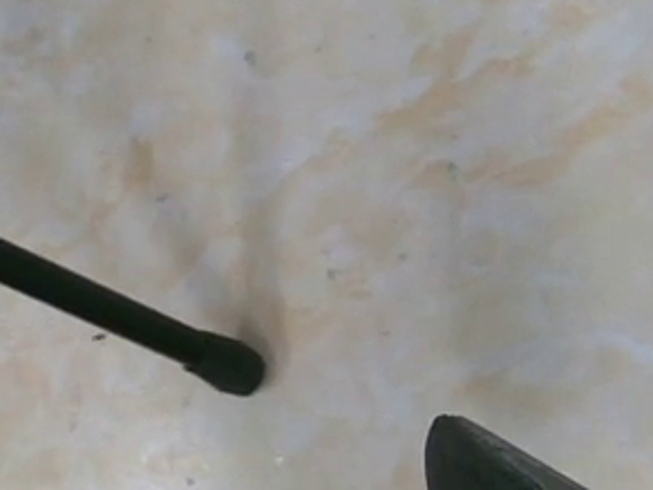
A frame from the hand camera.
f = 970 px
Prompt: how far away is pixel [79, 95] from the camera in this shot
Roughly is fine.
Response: About 38 centimeters.

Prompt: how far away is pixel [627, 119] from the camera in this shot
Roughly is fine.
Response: About 30 centimeters.

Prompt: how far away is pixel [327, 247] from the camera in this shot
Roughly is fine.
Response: About 33 centimeters.

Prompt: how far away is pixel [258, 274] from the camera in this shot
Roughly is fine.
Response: About 34 centimeters.

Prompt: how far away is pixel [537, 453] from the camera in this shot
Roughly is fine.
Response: About 31 centimeters.

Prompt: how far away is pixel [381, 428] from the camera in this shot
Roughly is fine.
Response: About 32 centimeters.

